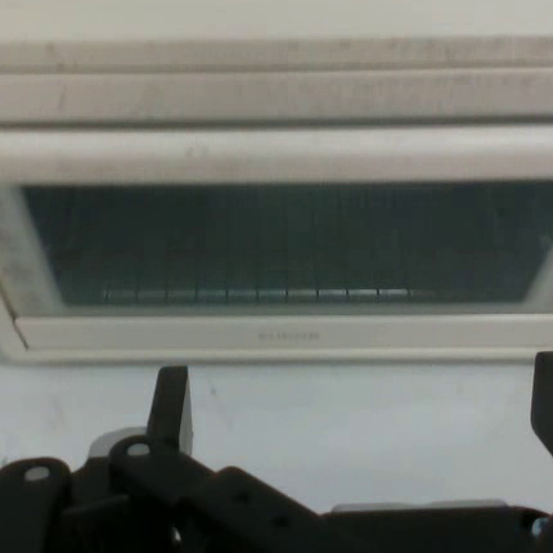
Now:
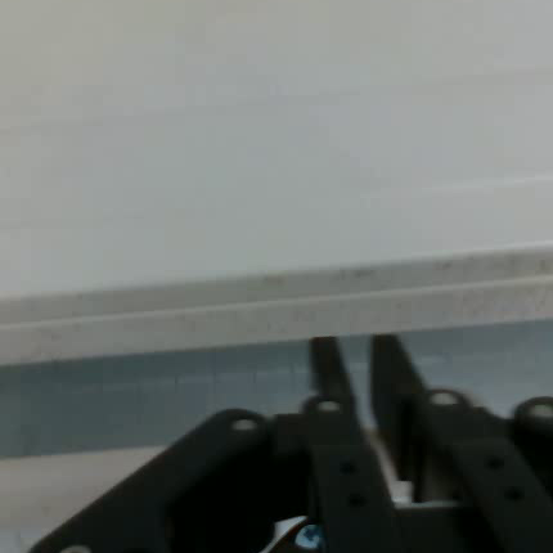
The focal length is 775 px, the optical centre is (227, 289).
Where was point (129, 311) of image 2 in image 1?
[205, 69]
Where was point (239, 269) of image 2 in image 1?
[275, 38]
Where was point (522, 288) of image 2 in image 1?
[439, 78]
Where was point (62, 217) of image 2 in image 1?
[172, 11]
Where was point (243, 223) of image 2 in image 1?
[279, 18]
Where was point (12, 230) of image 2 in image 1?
[142, 15]
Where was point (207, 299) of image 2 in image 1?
[253, 61]
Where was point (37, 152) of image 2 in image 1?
out of view
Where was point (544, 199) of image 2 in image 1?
[451, 17]
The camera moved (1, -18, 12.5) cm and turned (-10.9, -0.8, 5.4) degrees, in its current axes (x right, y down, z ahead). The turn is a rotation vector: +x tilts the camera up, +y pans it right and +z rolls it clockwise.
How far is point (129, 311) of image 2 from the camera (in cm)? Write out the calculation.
Same point in image 1: (205, 69)
Lens distortion: small
Without the rotation = (205, 69) rotated by (10.9, 0.8, -5.4) degrees = (185, -98)
Disparity in y = -98 - 311 = -409 px
Pixels from centre = -98 - 289 = -387 px
Depth = (focal length × move down - pixels from centre × move ahead) / disparity = (775 × (-18) - (-387) × 12.5) / (-409) = (-13950 - (-4837.5)) / (-409) = -9112.5 / (-409) = 22.3 cm
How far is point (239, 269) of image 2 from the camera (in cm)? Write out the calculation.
Same point in image 1: (275, 38)
Lens distortion: small
Without the rotation = (275, 38) rotated by (10.9, 0.8, -5.4) degrees = (257, -142)
Disparity in y = -142 - 269 = -411 px
Pixels from centre = -142 - 289 = -431 px
Depth = (focal length × move down - pixels from centre × move ahead) / disparity = (775 × (-18) - (-431) × 12.5) / (-411) = (-13950 - (-5387.5)) / (-411) = -8562.5 / (-411) = 20.8 cm
